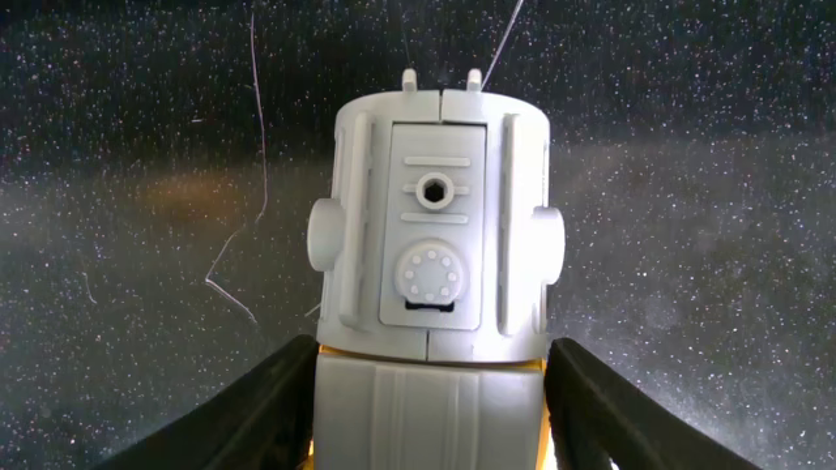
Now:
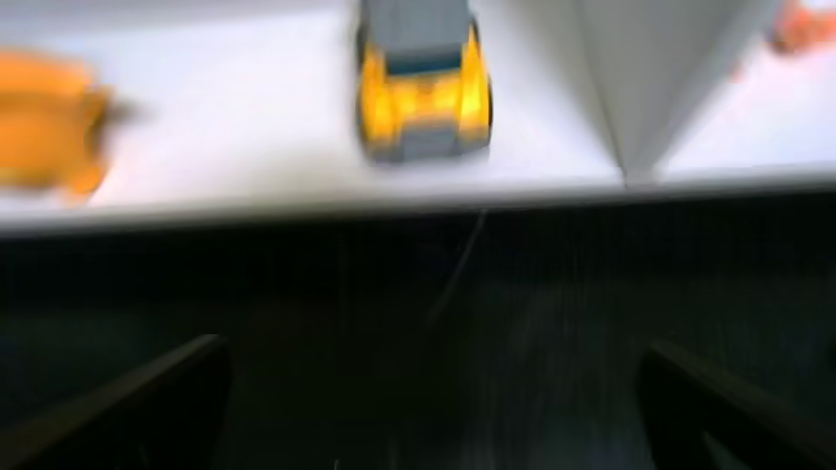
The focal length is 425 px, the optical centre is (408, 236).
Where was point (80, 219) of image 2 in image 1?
out of view
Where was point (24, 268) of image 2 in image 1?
out of view
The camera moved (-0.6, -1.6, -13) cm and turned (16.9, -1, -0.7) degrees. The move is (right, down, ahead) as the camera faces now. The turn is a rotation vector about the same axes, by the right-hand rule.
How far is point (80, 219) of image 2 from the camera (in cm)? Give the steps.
In image 1: out of view, so can't triangulate
Depth ≈ 22.2 cm
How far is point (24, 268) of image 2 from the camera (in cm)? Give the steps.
In image 1: out of view, so can't triangulate
Depth ≈ 69.5 cm
